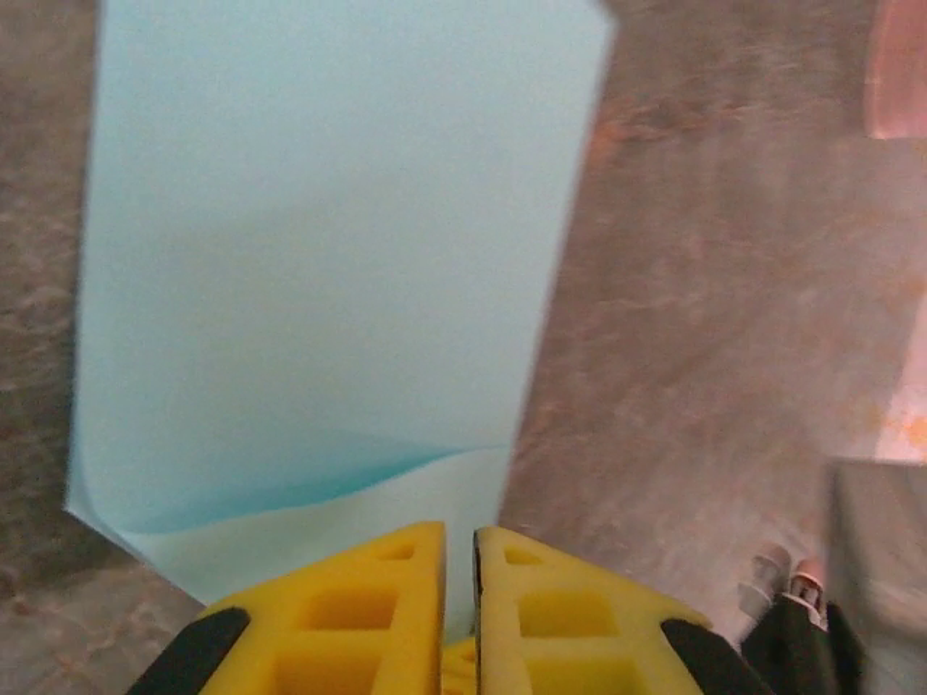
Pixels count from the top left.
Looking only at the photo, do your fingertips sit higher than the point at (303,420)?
no
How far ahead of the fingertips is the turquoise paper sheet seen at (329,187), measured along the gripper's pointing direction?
3.1cm
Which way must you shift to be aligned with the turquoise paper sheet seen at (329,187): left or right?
left
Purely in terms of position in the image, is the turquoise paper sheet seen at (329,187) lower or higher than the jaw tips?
higher
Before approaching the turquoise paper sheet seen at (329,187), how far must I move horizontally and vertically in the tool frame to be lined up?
2.4cm to the left, 5.4cm up
